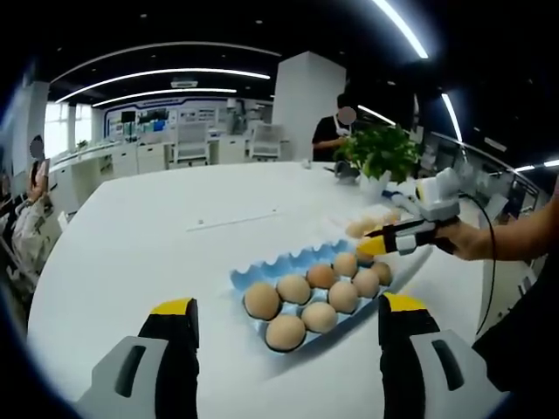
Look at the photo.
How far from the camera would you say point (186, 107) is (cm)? About 553.4 cm.
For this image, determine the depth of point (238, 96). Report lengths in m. I'd say 5.733 m.
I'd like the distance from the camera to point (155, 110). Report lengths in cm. It's about 353.6 cm away.
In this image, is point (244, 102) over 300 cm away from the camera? yes
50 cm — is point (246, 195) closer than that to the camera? no
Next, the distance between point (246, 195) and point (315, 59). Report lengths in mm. That's roughly 3434 mm.
